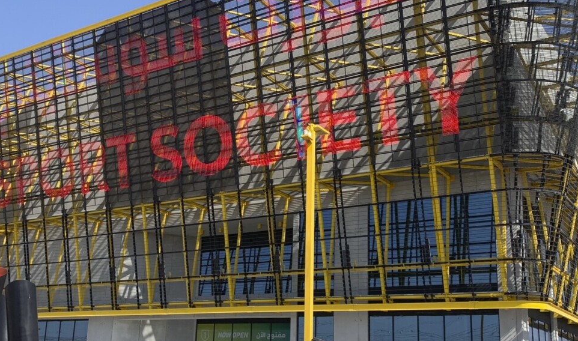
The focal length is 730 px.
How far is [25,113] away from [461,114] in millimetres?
29107

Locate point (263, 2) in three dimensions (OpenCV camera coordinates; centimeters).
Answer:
(-131, -862, 3729)

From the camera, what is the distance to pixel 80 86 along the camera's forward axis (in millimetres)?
45675

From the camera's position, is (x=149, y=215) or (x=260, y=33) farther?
(x=149, y=215)

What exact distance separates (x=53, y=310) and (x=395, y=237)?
2449 centimetres

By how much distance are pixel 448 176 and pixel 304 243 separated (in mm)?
8666

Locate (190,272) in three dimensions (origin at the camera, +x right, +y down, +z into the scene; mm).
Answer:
(-6228, 6482, 46248)

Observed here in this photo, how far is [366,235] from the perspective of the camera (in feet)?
120

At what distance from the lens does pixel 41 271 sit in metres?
50.8

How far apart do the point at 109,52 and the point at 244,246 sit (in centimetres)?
1454

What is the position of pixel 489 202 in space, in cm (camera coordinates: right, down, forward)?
(916, 143, 3427)

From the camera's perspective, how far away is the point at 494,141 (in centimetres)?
3298

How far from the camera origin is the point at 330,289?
122ft

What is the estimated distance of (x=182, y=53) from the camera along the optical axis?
4052cm

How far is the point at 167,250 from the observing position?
4767cm

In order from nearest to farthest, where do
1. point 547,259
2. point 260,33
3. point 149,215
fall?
point 547,259 < point 260,33 < point 149,215

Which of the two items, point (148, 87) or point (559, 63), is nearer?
point (559, 63)

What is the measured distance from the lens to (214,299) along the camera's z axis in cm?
4367

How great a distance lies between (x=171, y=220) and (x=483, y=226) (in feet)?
65.9

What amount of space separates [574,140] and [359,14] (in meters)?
11.2

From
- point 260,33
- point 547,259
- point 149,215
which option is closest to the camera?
point 547,259

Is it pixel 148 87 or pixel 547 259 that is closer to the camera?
pixel 547 259

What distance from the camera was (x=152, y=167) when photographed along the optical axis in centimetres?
4263
